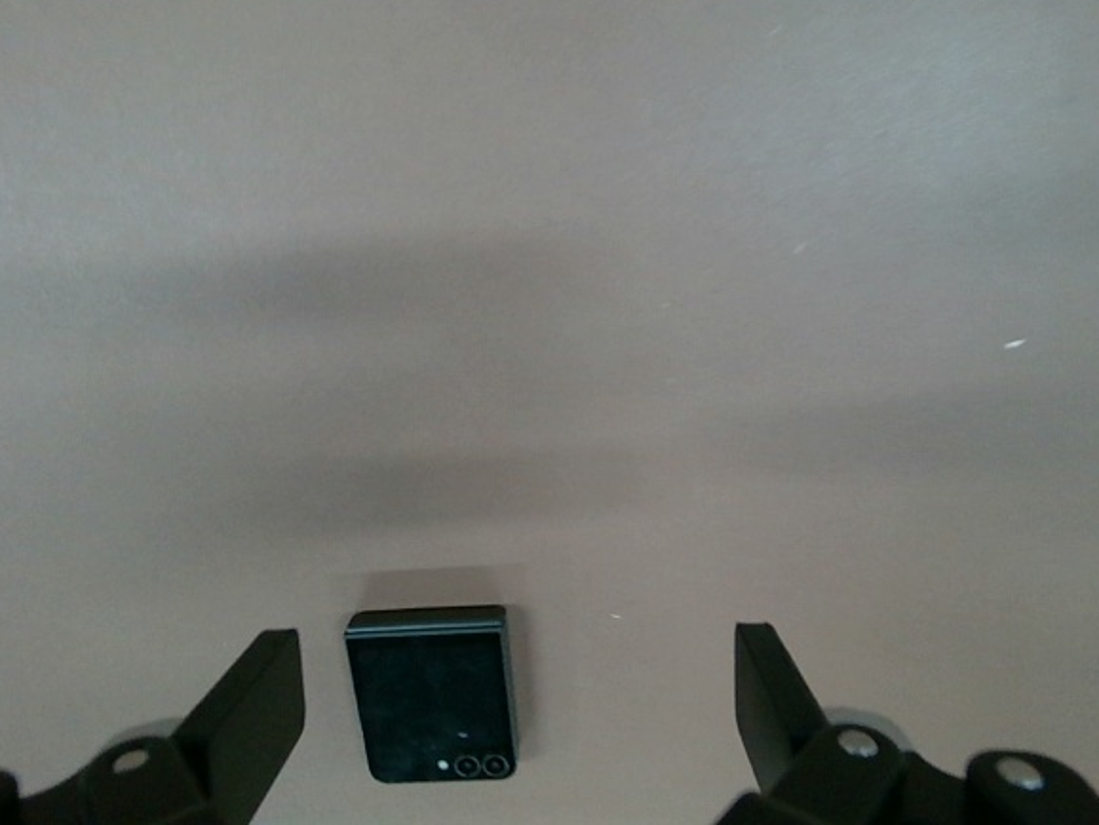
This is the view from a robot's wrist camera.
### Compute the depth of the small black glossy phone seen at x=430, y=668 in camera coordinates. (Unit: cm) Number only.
32.4

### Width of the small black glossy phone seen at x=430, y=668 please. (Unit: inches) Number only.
2.7

